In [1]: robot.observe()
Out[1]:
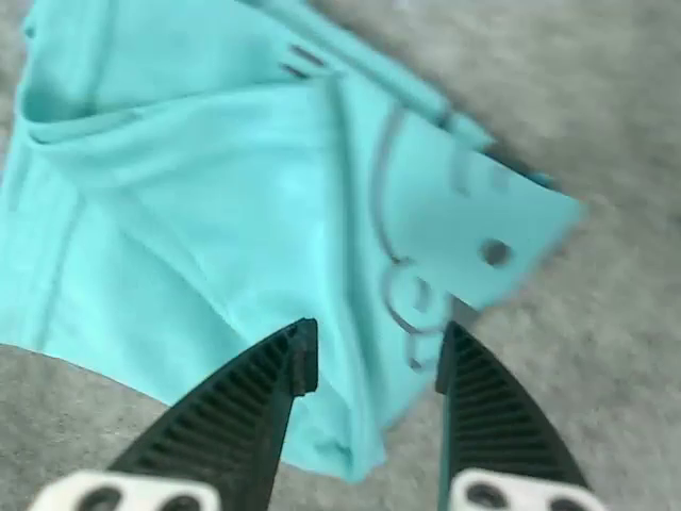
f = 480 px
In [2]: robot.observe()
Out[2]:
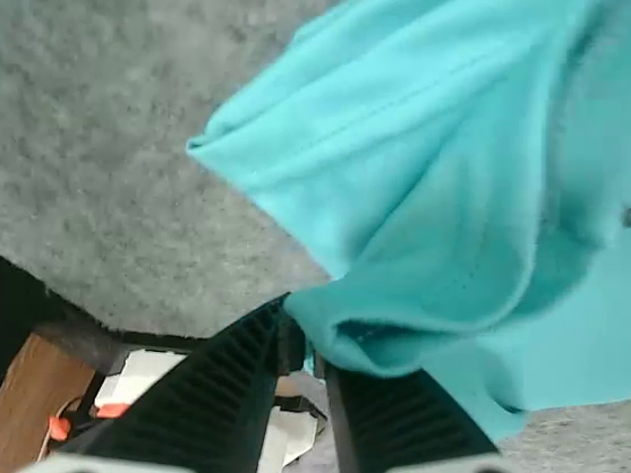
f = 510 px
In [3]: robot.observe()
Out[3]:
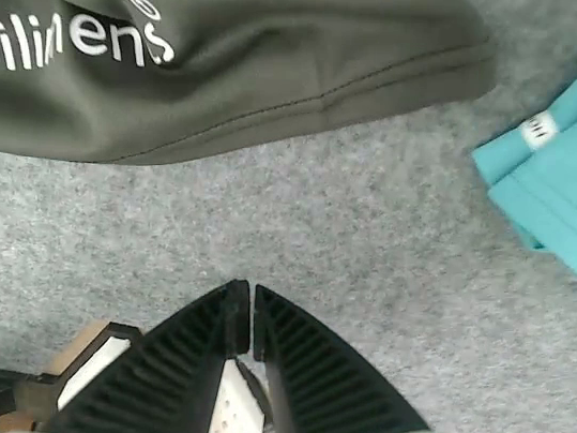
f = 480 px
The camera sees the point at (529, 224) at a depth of 175 millimeters.
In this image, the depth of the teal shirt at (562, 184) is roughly 169 millimeters.
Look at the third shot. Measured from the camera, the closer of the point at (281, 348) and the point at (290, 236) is the point at (281, 348).
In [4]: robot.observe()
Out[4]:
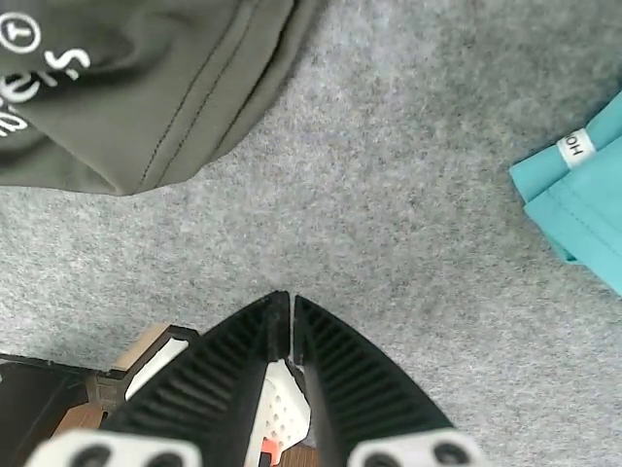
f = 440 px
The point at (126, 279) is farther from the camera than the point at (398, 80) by 66 millimeters.
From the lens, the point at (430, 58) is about 157 millimeters away.
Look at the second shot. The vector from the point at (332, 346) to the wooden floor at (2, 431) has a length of 208 millimeters.
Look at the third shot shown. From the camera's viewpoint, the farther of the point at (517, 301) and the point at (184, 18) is the point at (517, 301).
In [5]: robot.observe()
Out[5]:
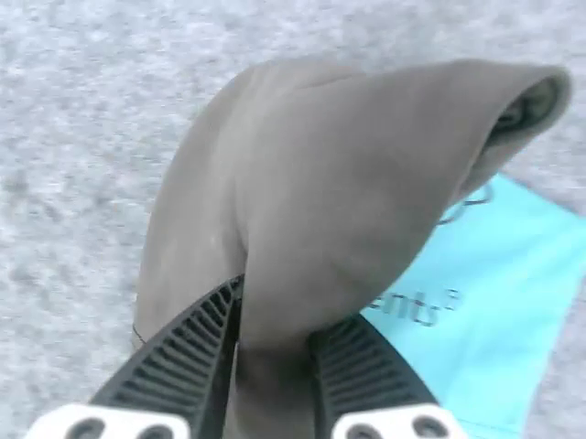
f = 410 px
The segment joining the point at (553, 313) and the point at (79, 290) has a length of 276 millimeters.
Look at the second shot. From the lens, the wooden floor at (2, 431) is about 241 millimeters away.
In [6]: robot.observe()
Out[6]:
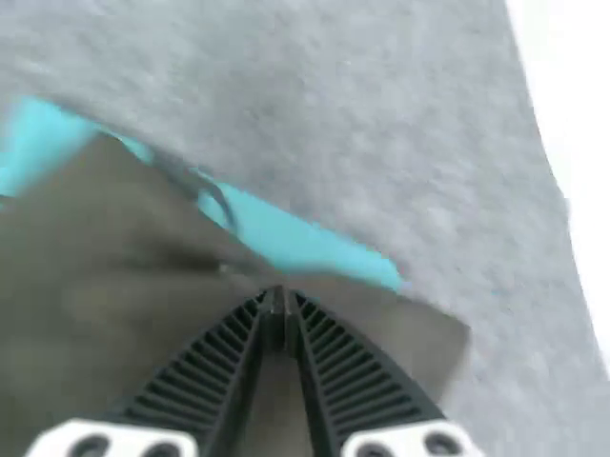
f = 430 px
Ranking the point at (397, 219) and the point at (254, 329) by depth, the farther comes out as the point at (397, 219).
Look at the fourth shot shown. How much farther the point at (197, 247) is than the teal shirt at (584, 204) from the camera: 53 millimeters.
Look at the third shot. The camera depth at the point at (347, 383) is 95 millimeters.
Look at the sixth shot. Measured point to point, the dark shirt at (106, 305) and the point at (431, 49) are 224 millimeters apart.
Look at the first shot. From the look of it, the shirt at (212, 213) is 179 millimeters from the camera.
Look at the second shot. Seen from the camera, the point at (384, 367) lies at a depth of 104 millimeters.
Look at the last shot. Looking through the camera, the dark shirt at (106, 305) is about 126 millimeters away.
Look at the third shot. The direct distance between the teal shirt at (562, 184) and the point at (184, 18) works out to 143 millimeters.
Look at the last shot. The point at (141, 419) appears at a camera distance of 80 millimeters.
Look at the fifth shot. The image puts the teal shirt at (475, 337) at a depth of 242 millimeters.
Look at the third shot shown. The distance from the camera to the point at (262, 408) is 269 millimeters.
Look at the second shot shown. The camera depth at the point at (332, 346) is 109 millimeters.
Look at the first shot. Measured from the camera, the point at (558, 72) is 164 millimeters away.
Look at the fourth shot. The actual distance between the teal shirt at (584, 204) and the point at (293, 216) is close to 114 millimeters.
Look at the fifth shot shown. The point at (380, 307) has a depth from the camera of 234 millimeters.
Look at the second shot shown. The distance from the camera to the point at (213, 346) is 109 millimeters.
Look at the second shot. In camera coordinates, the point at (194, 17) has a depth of 123 millimeters.
